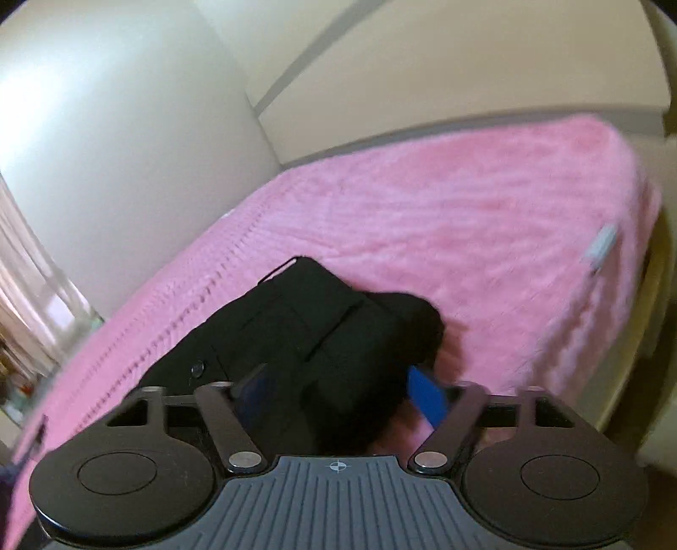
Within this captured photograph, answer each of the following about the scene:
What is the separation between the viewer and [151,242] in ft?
4.170

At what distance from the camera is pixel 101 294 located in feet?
4.005

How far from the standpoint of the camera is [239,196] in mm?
1390

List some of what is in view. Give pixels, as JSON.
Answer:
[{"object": "wall", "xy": [106, 127]}]
